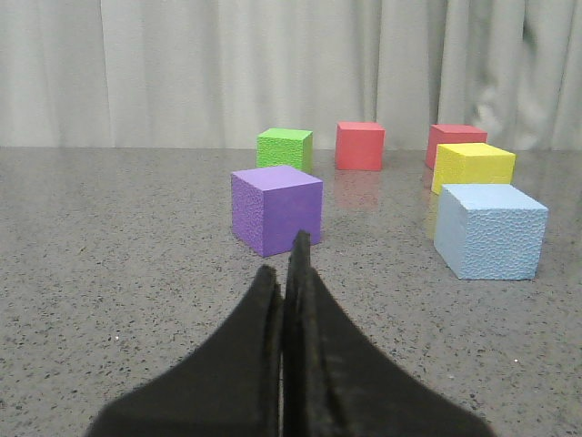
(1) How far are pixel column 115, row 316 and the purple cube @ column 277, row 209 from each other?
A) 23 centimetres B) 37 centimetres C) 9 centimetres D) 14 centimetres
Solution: D
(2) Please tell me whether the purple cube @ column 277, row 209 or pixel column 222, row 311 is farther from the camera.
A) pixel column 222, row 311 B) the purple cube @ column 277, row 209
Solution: B
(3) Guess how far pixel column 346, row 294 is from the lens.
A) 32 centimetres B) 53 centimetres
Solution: A
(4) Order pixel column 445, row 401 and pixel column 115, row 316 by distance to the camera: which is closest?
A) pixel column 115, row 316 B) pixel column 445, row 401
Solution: B
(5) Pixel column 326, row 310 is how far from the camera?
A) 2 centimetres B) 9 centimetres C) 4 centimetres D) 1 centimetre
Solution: B
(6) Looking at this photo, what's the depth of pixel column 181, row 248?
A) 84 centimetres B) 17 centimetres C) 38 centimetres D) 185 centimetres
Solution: C
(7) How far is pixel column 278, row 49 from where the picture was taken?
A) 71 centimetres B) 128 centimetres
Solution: A
